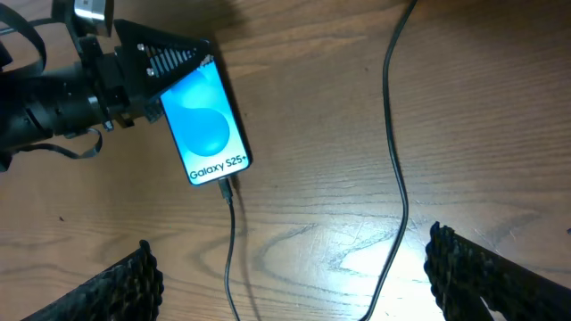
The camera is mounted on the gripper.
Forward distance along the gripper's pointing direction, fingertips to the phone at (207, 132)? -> Approx. 250 millimeters.
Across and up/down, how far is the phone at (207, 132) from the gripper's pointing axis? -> 90 millimeters left; 41 millimeters down.
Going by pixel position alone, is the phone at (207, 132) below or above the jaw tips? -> Above.
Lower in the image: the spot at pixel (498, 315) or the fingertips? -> The spot at pixel (498, 315).
